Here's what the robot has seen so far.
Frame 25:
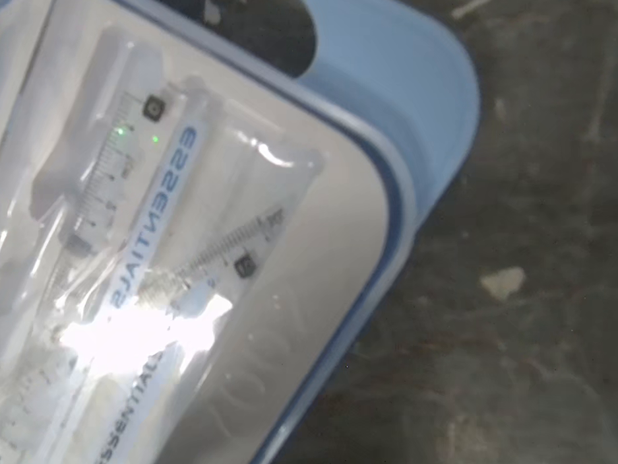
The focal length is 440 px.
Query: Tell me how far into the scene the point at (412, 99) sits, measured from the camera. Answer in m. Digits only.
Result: 0.096
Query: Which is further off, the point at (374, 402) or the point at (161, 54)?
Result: point at (374, 402)
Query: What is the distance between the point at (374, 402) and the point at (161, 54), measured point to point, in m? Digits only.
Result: 0.086
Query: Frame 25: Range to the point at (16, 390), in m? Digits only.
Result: 0.097
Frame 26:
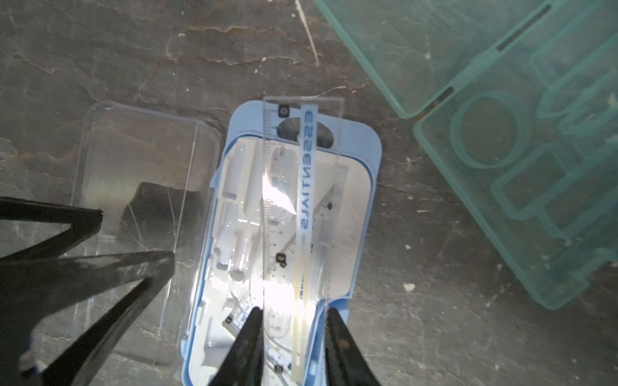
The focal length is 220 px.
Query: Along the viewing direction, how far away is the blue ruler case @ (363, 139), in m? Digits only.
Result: 0.140
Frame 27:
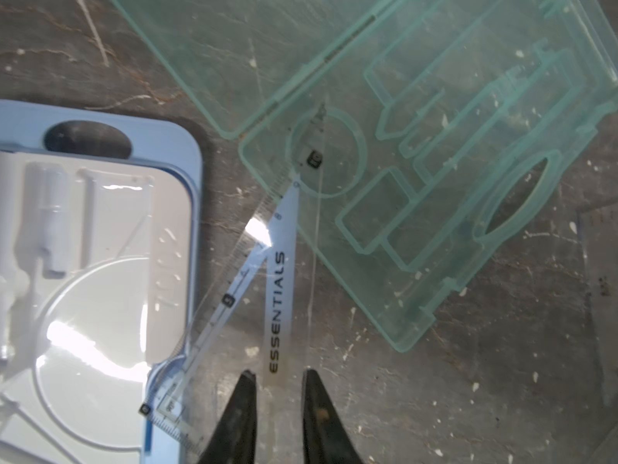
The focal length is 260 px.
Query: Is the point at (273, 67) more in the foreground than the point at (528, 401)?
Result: yes
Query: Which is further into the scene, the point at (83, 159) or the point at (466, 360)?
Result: point at (466, 360)
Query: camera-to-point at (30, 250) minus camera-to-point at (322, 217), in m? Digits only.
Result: -0.057
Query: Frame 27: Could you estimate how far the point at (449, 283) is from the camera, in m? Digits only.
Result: 0.180
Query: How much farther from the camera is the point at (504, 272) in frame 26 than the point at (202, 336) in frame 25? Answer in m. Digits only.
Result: 0.064
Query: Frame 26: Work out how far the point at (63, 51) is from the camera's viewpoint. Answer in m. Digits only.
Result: 0.161
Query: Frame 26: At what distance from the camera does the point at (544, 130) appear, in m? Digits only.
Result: 0.148
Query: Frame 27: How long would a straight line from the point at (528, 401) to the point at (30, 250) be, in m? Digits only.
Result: 0.311
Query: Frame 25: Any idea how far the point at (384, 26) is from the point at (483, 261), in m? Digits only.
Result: 0.050
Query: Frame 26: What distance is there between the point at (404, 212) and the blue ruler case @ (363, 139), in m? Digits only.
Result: 0.058
